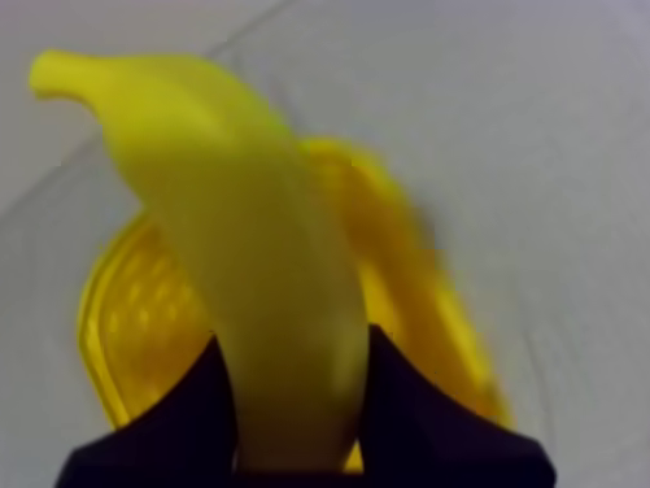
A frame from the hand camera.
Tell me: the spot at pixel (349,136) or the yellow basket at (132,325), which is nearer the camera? the yellow basket at (132,325)
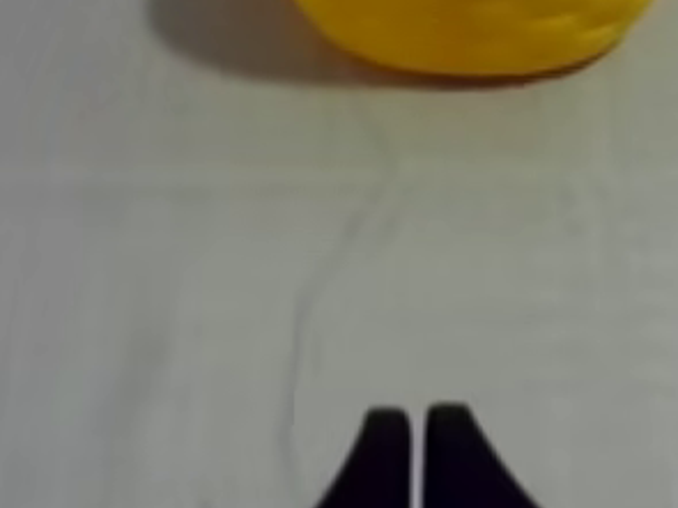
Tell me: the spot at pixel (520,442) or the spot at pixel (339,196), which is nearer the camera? the spot at pixel (520,442)
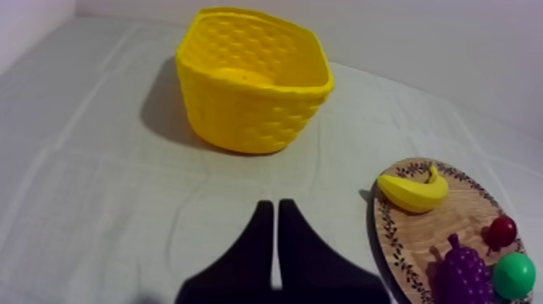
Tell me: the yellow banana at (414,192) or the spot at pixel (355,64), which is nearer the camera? the yellow banana at (414,192)
